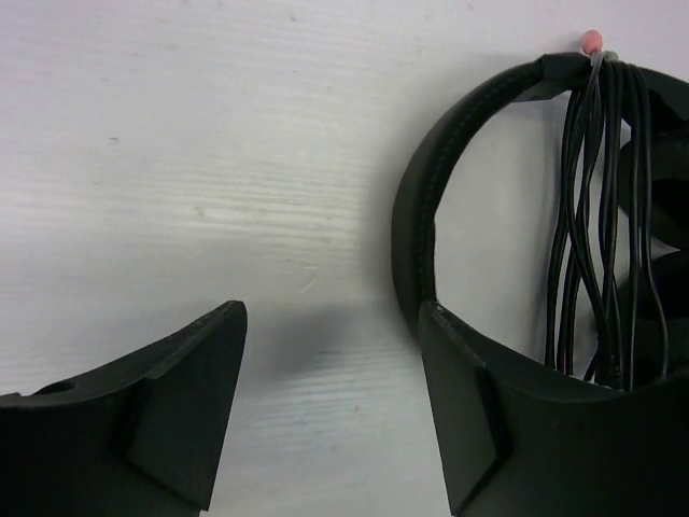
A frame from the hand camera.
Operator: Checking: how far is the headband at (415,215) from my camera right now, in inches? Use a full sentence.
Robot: The distance between the lens and the headband at (415,215) is 6.5 in.
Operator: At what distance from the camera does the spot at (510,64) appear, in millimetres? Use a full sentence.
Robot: The camera sees the spot at (510,64) at a depth of 210 mm.
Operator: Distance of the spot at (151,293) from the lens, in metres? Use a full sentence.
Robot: In this image, the depth of the spot at (151,293) is roughly 0.166 m.
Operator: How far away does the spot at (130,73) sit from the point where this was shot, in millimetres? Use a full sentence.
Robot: The camera is separated from the spot at (130,73) by 163 mm.
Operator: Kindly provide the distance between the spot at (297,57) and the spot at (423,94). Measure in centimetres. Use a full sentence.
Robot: The segment joining the spot at (297,57) and the spot at (423,94) has a length of 6.0 cm.
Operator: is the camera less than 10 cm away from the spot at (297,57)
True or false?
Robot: false
